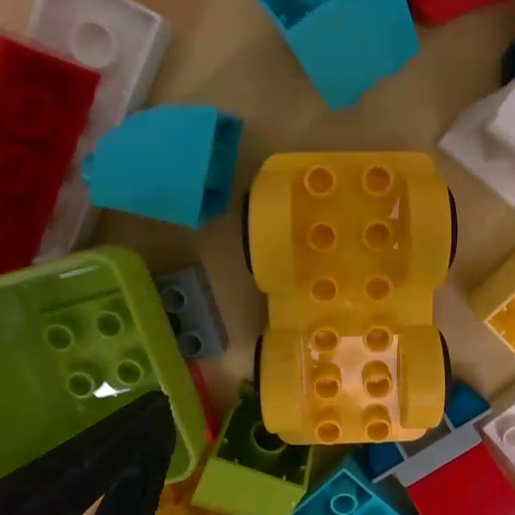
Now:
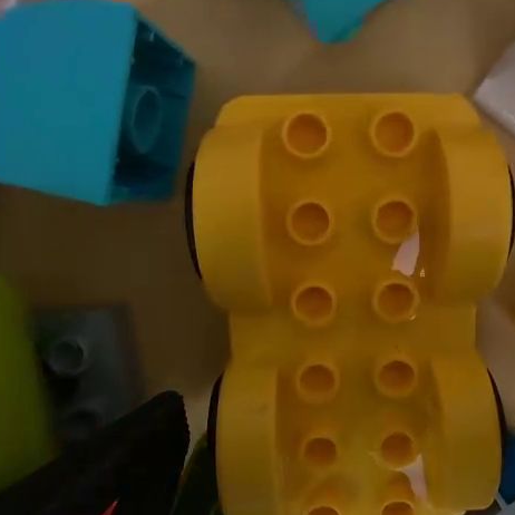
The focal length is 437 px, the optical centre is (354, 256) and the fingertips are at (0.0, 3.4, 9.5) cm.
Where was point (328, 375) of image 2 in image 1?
[332, 336]
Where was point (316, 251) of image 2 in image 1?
[325, 256]
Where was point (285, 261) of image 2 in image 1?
[306, 262]
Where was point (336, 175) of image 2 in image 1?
[340, 209]
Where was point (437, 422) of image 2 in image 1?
[404, 369]
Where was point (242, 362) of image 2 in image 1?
[276, 328]
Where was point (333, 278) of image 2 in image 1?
[337, 273]
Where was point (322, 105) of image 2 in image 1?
[330, 161]
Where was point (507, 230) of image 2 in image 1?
[448, 244]
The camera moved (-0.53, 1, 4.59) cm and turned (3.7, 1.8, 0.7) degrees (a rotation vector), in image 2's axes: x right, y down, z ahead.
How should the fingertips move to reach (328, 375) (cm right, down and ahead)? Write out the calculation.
In image 1: (332, 336)
Lens distortion: small
Without the rotation = (332, 336) rotated by (-3.7, -1.8, -0.7) degrees = (319, 366)
Disparity in x = 319 - 328 = -9 px, too small to triangulate
Depth: about 8.5 cm
Right of the camera = (x - centre x) * depth / focal length = (328 - 354) * 8.5 / 437 = -0.5 cm
Down from the camera = (y - centre y) * depth / focal length = (375 - 256) * 8.5 / 437 = 2.3 cm
Offset = (right, down, depth) - fingertips = (-0.5, 2.3, 8.5) - (0.0, 3.4, 9.5) = (-0.5, -1.1, -1.0) cm
Between the fingers? maybe
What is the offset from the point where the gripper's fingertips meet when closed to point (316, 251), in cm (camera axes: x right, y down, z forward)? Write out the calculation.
In image 1: (325, 256)
Lens distortion: small
Without the rotation = (325, 256) rotated by (-3.7, -1.8, -0.7) degrees = (311, 285)
Disparity in y = 285 - 251 = 34 px
Pixels from centre = 285 - 256 = 29 px
Depth = (focal length * move down - pixels from centre * move ahead) / disparity = (437 * 1 - 29 * 4.59) / 34 = (437 - 133.11) / 34 = 303.89 / 34 = 8.9 cm
Right of the camera = (x - centre x) * depth / focal length = (316 - 354) * 8.9 / 437 = -0.8 cm
Down from the camera = (y - centre y) * depth / focal length = (251 - 256) * 8.9 / 437 = -0.1 cm
Offset = (right, down, depth) - fingertips = (-0.8, -0.1, 8.9) - (0.0, 3.4, 9.5) = (-0.8, -3.5, -0.6) cm
Between the fingers? no
